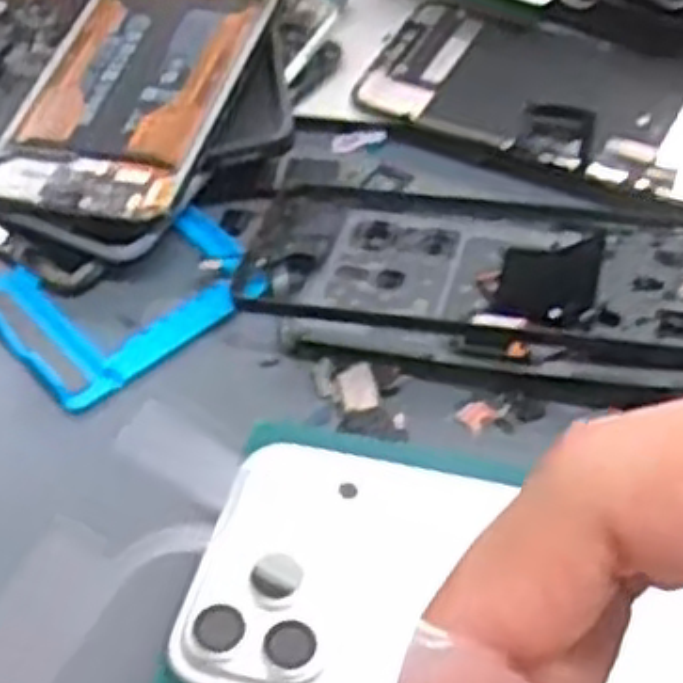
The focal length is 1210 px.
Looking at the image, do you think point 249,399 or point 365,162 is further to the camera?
point 365,162

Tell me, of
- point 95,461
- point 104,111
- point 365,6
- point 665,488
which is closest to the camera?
point 665,488

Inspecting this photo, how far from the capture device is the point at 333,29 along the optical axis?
49.7 cm

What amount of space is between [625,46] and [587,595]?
0.37 m

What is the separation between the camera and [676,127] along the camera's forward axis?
1.474 feet

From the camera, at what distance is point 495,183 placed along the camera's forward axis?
1.491ft

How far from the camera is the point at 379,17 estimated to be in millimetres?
503

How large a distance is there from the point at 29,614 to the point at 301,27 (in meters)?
0.25

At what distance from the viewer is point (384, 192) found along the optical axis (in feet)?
1.50

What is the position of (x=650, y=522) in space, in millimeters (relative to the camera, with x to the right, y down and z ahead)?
(38, 22, 146)

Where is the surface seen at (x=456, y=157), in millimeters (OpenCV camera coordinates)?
(44, -70, 463)

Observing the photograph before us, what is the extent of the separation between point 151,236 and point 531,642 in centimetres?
30.8

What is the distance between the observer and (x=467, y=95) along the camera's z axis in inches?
18.64

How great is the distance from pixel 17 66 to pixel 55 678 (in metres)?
0.25

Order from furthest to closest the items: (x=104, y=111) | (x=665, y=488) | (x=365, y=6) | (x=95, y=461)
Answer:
(x=365, y=6) → (x=104, y=111) → (x=95, y=461) → (x=665, y=488)

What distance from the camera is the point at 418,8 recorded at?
1.656ft

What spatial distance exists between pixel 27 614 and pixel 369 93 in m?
0.23

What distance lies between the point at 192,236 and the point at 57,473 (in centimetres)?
9.8

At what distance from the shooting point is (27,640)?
1.300 ft

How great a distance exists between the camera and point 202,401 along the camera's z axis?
409 millimetres

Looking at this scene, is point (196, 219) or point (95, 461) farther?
point (196, 219)

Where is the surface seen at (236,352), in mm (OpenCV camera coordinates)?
(-35, 4, 412)
